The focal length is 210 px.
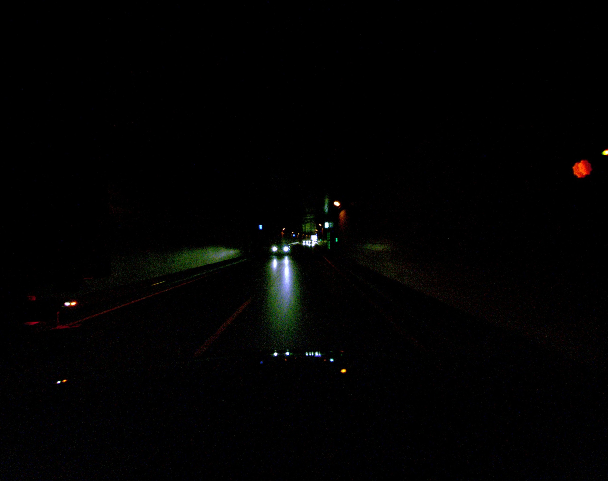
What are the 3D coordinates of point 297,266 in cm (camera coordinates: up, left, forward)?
(-153, 48, 1370)

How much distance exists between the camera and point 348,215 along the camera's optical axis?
1374 centimetres

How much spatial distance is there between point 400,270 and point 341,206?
10.8 m

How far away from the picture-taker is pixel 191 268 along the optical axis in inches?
442

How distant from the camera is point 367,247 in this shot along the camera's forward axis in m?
9.60

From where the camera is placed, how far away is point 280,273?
11.1 m

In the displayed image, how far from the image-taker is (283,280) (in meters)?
9.01

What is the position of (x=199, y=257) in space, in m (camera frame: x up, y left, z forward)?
(-0.82, 5.96, 12.10)

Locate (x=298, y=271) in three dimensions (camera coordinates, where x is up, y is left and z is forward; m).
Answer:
(-1.55, 0.38, 11.76)

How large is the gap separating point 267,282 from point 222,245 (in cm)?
816

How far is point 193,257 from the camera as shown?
11.4m

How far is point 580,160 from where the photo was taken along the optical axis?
207cm

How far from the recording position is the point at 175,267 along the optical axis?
9871 millimetres

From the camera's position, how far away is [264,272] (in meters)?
11.5
